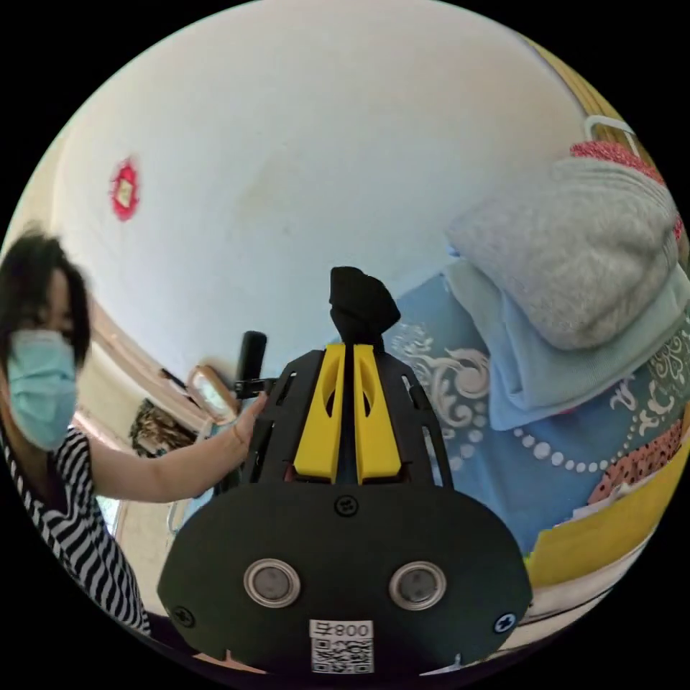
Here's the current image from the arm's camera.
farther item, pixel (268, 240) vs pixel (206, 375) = Pixel (206, 375).
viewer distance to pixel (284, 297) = 23.4 inches.
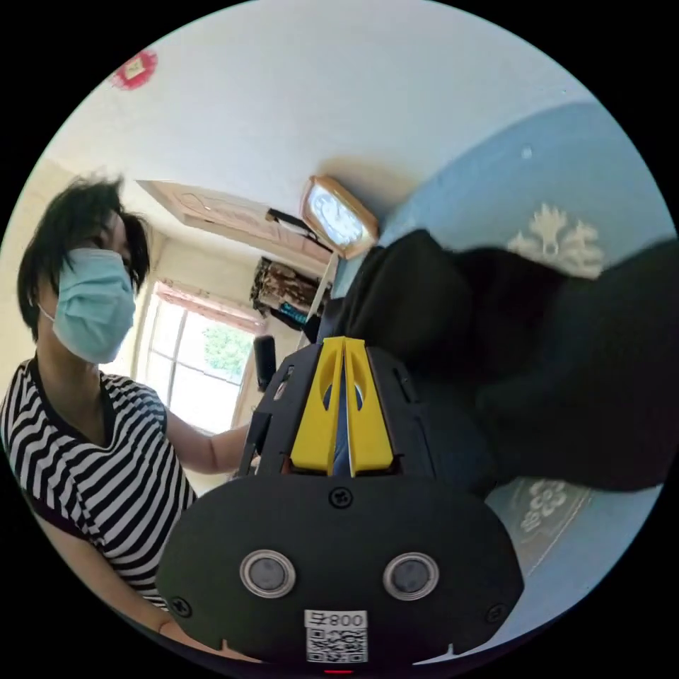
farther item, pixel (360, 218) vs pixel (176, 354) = Pixel (176, 354).
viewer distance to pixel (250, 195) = 27.1 inches.
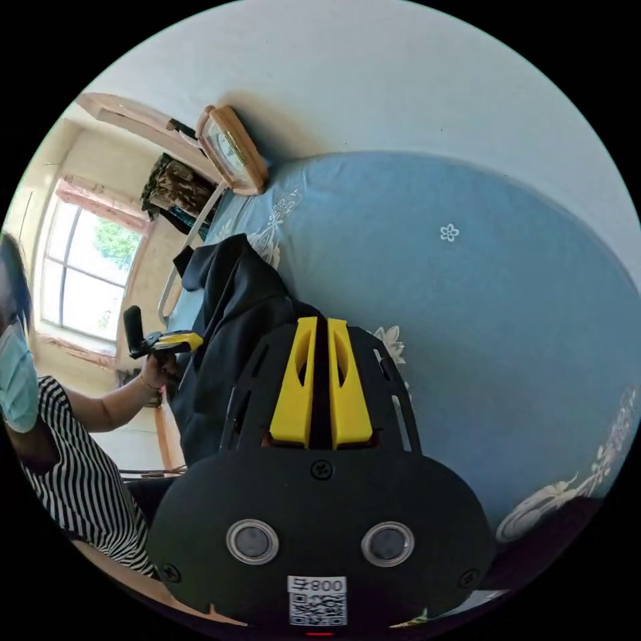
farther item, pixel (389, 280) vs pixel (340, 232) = Pixel (340, 232).
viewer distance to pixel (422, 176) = 7.1 inches.
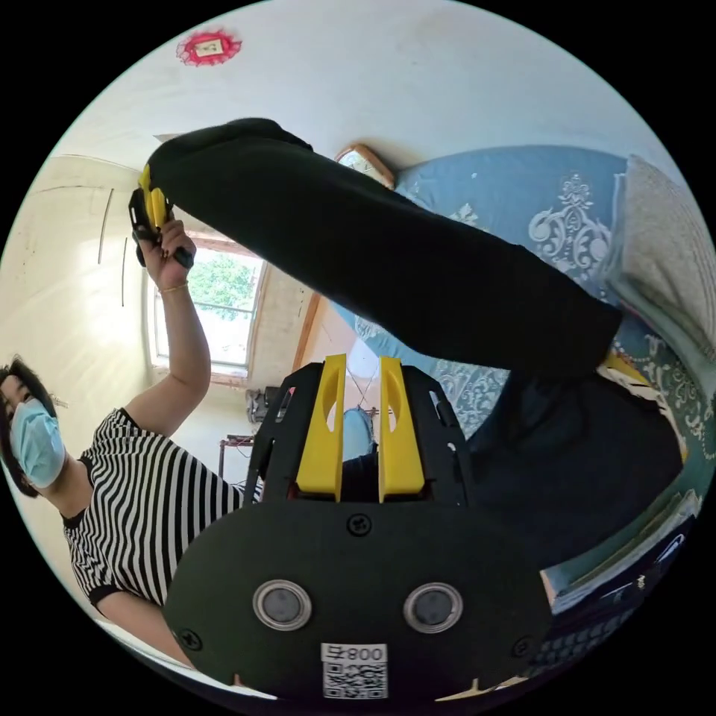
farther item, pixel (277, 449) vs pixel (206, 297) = Pixel (206, 297).
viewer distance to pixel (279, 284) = 97.0 inches.
